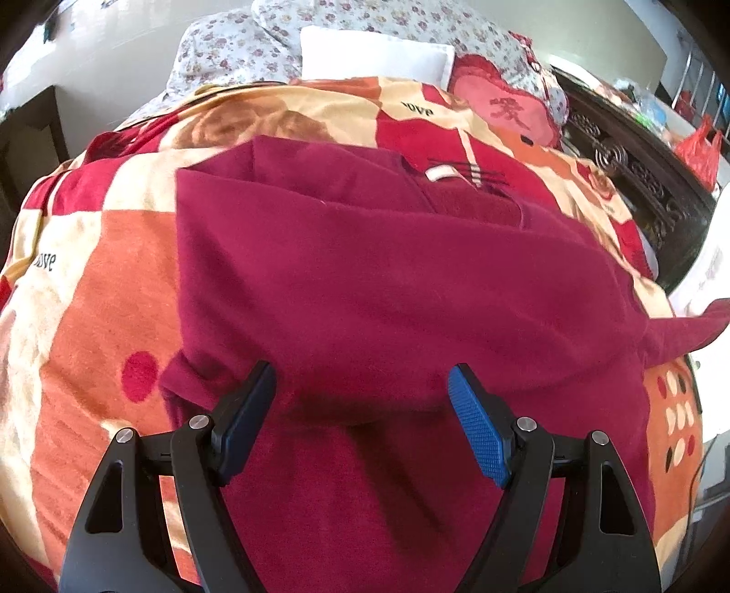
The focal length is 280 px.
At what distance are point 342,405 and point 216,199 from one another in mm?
128

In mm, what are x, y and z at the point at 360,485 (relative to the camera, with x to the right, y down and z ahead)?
(0, 85, 107)

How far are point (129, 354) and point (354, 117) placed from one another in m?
0.339

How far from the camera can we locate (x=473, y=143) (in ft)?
1.101

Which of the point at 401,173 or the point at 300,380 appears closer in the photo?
the point at 300,380

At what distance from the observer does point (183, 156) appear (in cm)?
17.8

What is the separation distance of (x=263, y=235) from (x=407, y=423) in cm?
12.0

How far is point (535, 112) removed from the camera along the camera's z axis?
57.4 cm

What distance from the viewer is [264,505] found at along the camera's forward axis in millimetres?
98

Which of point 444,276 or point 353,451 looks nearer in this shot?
point 353,451

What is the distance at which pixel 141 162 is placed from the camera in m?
0.166

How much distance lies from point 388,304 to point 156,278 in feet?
0.500

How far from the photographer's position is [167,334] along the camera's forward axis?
0.465 feet

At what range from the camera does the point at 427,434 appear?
0.422 feet

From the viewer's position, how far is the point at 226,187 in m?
0.138

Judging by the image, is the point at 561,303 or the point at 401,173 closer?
the point at 561,303

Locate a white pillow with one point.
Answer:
(374,55)

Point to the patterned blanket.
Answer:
(91, 297)

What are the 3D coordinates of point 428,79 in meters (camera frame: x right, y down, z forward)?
(0.171, -0.559, 0.542)

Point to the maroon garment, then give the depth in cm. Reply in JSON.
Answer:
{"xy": [388, 283], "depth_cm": 13.7}
